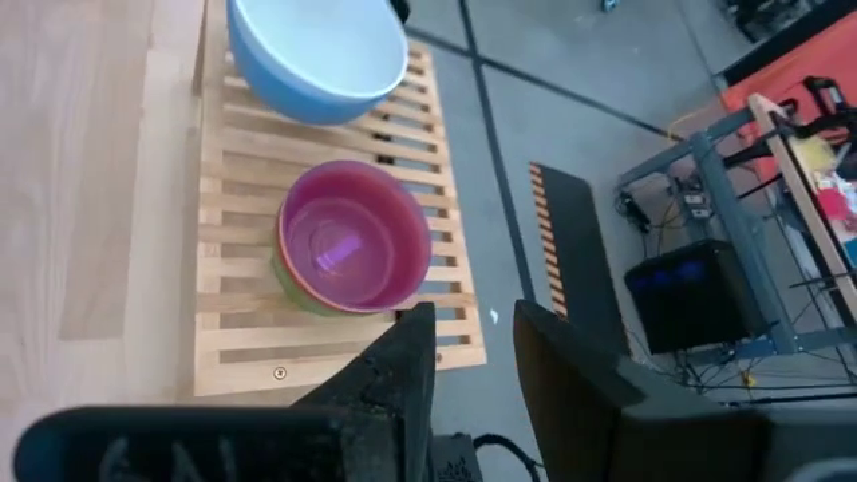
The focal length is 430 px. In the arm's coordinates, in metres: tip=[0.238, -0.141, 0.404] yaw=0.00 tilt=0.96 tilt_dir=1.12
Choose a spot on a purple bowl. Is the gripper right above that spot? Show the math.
Purple bowl: pixel (356, 248)
Going straight down, the gripper lands at: (219, 424)
Error right in the image ≈ 0.053 m
Error up in the image ≈ 0.127 m
Image right, in the arm's axes = (cos(yaw), sin(yaw)) = (cos(0.00), sin(0.00)) = (1.000, 0.000)
Image up, in the arm's axes = (-sin(yaw), cos(yaw)) = (0.000, 1.000)
Move = error right × image right + error up × image up = 0.053 × (1.000, 0.000) + 0.127 × (0.000, 1.000) = (0.053, 0.127) m
New position = tip + move = (0.238, -0.141) + (0.053, 0.127) = (0.291, -0.014) m
Distance to move = √(0.053² + 0.127²) = 0.138 m
Lined up (within 0.02 m)? 0.138 ≥ 0.02, so no
